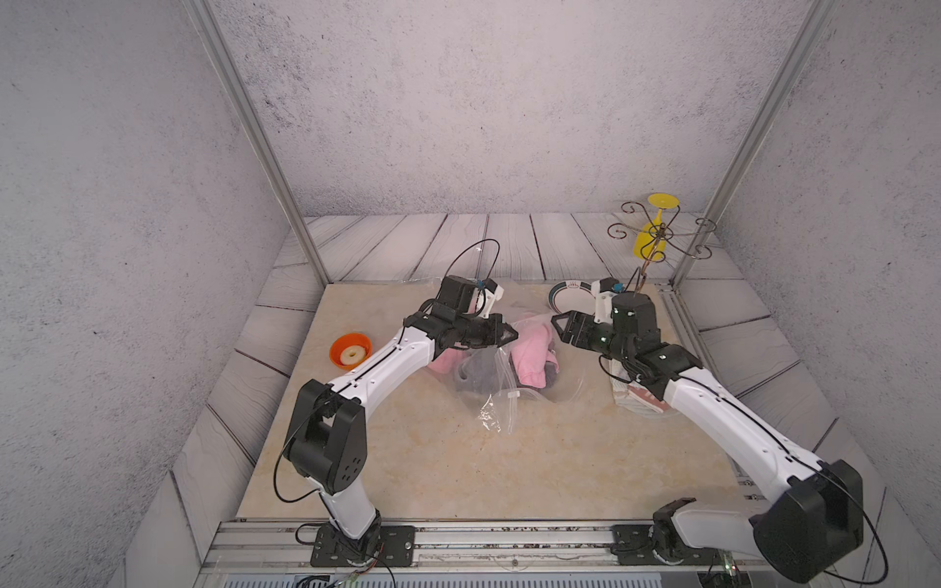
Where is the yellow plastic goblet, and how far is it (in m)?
(651, 243), 0.899 m
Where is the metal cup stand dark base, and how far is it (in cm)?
(661, 233), 90.3 cm
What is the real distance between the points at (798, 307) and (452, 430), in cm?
82.0
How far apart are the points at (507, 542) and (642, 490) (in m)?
0.316
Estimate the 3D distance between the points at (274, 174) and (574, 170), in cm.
77.8
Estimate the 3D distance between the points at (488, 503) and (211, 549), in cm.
57.1
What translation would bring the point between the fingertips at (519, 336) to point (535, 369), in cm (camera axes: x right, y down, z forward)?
4.3, 8.2, 4.5
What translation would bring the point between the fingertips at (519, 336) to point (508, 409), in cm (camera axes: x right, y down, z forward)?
-2.5, 15.9, -1.4
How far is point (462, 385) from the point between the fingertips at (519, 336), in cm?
18.0
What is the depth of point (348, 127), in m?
0.894
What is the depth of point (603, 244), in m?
1.172
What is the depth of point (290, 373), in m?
1.024
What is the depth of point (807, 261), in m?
0.770
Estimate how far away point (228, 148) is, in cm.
80.6
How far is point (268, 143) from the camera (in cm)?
90.6
